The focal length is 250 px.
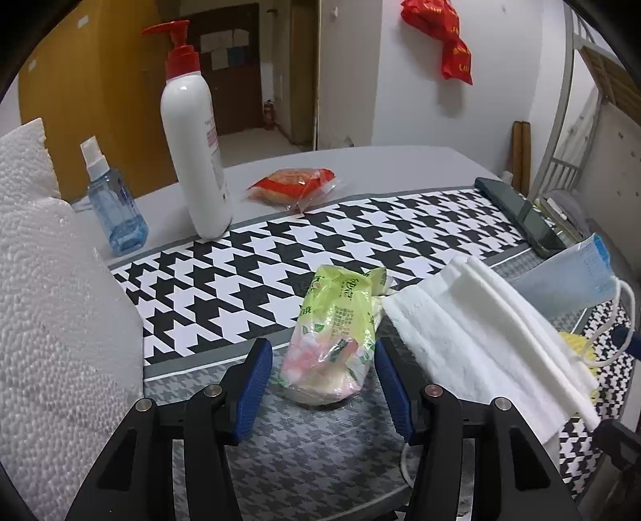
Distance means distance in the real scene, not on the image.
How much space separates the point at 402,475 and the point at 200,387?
0.402 feet

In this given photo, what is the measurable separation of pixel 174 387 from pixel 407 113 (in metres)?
1.42

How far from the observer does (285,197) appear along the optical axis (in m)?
0.23

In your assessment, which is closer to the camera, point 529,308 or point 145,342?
point 529,308

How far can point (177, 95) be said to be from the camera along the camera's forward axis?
4.46 inches

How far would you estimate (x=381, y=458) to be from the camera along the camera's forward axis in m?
0.10

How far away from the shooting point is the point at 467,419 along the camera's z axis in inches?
2.44

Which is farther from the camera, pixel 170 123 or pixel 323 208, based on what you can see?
pixel 323 208

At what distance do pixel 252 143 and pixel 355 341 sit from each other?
3.11 m

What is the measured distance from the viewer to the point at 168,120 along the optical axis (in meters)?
0.12

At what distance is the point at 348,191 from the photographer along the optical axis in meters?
0.26

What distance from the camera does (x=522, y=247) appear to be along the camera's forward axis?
8.40 inches

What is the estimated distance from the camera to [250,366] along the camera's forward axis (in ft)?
0.31

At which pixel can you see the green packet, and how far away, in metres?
(335, 341), 0.114 metres

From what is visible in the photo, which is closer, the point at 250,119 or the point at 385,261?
the point at 385,261

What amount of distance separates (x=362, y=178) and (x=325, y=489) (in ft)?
1.01

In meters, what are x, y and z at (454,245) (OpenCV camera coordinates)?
(0.124, -0.032, 0.207)

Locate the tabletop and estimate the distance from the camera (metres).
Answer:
(401, 164), 0.325 metres

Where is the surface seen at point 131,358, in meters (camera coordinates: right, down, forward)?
(-0.122, 0.051, 0.117)
